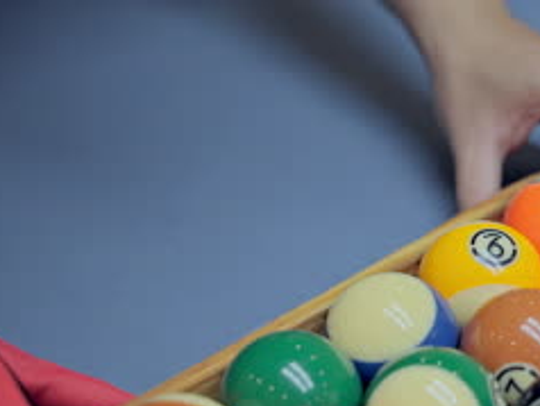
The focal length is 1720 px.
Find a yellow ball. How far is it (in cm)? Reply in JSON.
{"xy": [482, 259], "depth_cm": 77.7}
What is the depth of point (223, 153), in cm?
94.6
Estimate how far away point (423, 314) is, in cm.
73.9
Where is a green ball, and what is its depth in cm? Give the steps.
Position in the image: (289, 382)
Opposite edges: (223, 393), (355, 370)
Span in the image = sqrt((355 - 223)^2 + (393 - 370)^2) = 134 px
Real span: about 5.4 cm
Distance from the camera = focal length * real span / span in the image = 1720 * 5.4 / 134 = 69.3 cm
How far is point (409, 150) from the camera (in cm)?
94.7
